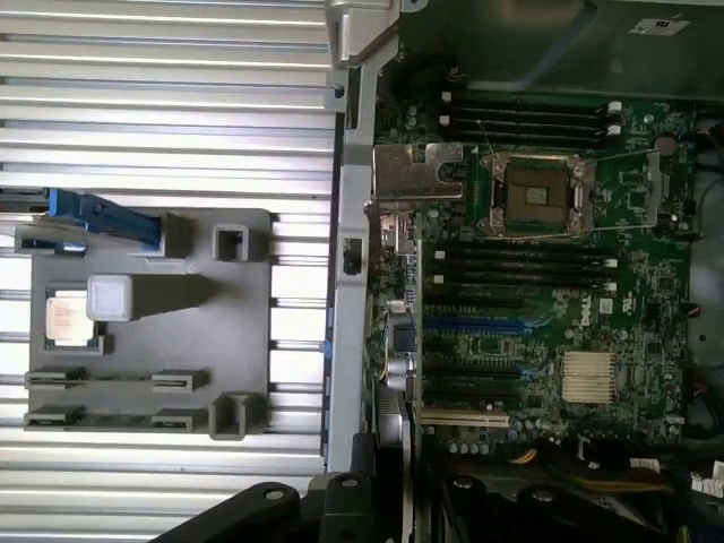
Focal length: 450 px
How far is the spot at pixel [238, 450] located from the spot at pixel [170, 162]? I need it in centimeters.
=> 27.7
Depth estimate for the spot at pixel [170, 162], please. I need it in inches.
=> 16.4
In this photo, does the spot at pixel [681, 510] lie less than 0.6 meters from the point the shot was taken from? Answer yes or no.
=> Yes
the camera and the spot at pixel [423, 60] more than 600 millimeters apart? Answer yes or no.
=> No
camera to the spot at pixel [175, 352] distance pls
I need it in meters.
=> 0.407
